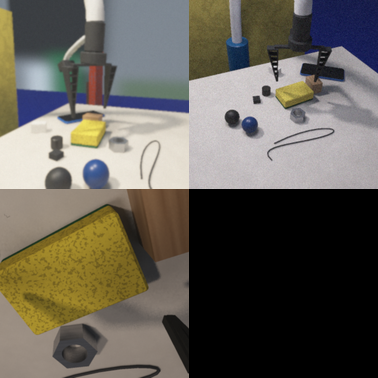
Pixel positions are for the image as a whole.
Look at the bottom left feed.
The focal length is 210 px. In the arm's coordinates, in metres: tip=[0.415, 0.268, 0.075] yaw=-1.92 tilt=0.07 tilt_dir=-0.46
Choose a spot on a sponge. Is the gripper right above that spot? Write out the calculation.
Sponge: at (71, 272)
Where the gripper would land: (71, 286)
Error right in the picture ≈ 0.000 m
Error up in the picture ≈ 0.012 m
Picture right, in the arm's axes = (cos(yaw), sin(yaw)) = (cos(-1.92), sin(-1.92)) = (-0.342, -0.940)
Picture up, in the arm's axes = (-sin(yaw), cos(yaw)) = (0.940, -0.342)
Move = error right × picture right + error up × picture up = 0.000 × (-0.342, -0.940) + 0.012 × (0.940, -0.342) = (0.011, -0.004) m
Target = tip + move = (0.415, 0.268) + (0.011, -0.004) = (0.426, 0.264) m
Distance to move = √(0.011² + (-0.004)²) = 0.012 m
Lined up (within 0.02 m)? 0.012 < 0.02, so yes
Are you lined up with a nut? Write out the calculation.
Nut: at (74, 353)
Where the gripper would land: (71, 286)
Error right in the picture ≈ 0.003 m
Error up in the picture ≈ -0.096 m
Picture right, in the arm's axes = (cos(yaw), sin(yaw)) = (cos(-1.92), sin(-1.92)) = (-0.342, -0.940)
Picture up, in the arm's axes = (-sin(yaw), cos(yaw)) = (0.940, -0.342)
Move = error right × picture right + error up × picture up = 0.003 × (-0.342, -0.940) + (-0.096) × (0.940, -0.342) = (-0.091, 0.030) m
Target = tip + move = (0.415, 0.268) + (-0.091, 0.030) = (0.324, 0.298) m
Distance to move = √((-0.091)² + 0.030²) = 0.096 m
Lined up (within 0.02 m)? 0.096 ≥ 0.02, so no
